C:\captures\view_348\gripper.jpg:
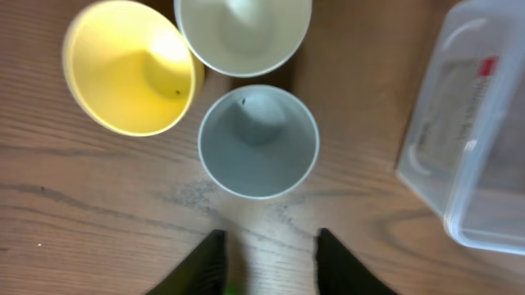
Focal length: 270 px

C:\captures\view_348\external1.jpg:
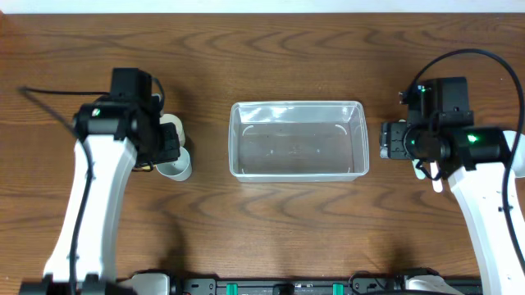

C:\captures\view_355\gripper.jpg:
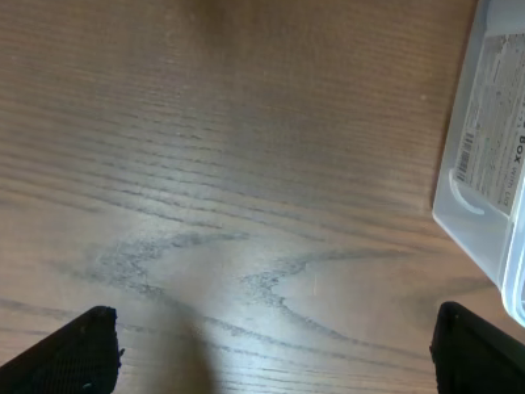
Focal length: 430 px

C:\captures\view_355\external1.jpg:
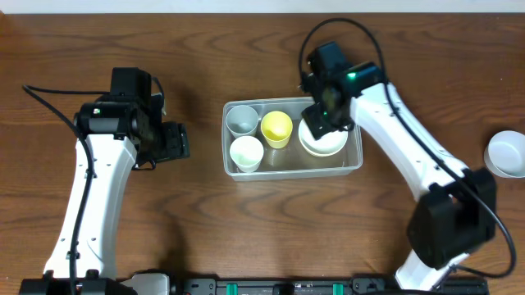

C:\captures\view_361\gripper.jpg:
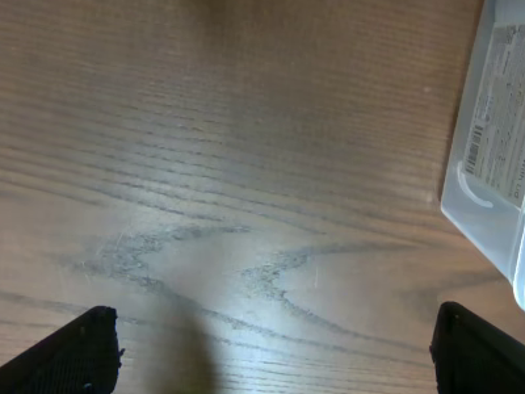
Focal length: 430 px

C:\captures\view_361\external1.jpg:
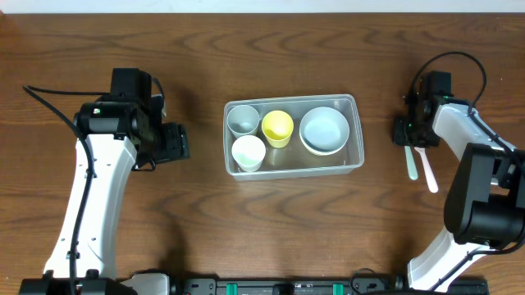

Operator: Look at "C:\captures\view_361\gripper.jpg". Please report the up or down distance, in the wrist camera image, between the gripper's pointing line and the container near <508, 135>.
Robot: Up by 0.2 cm.
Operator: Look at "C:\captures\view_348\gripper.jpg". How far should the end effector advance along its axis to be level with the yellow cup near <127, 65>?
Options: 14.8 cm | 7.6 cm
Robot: 14.8 cm
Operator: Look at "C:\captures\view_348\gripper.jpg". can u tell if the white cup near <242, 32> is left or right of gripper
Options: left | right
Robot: left
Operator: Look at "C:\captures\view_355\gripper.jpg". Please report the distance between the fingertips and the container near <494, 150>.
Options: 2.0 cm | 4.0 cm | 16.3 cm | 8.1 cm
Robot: 16.3 cm
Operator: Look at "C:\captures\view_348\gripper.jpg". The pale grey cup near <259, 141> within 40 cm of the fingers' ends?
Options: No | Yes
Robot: Yes
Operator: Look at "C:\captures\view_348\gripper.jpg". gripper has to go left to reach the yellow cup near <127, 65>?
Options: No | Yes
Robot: Yes
